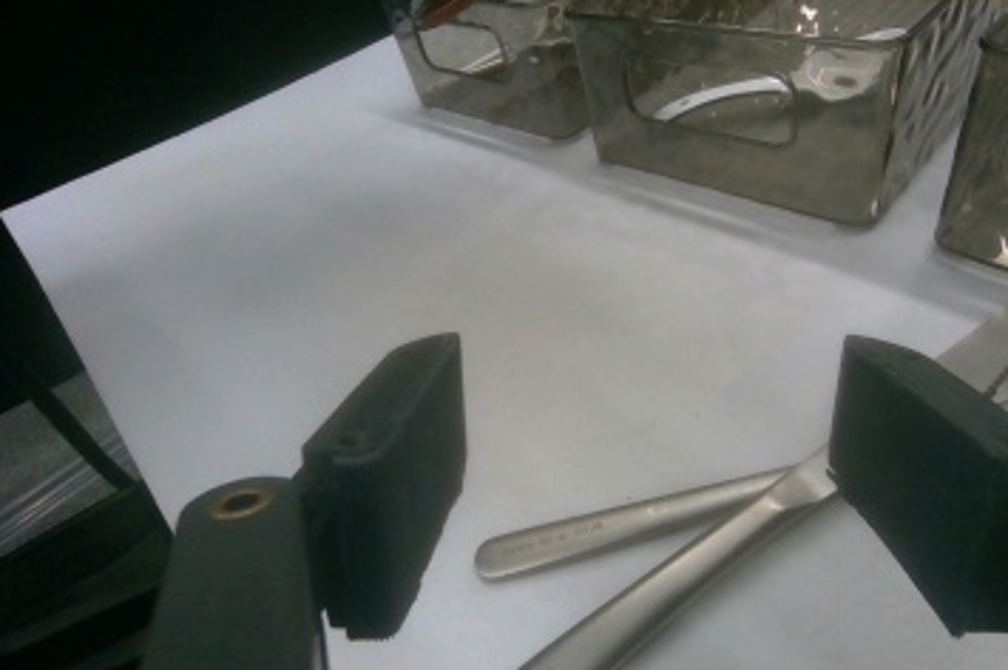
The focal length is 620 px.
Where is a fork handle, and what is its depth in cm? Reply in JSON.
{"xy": [569, 537], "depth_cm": 17.6}
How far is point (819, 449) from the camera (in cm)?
18.3
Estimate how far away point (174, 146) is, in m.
0.458
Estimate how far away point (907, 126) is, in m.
0.234
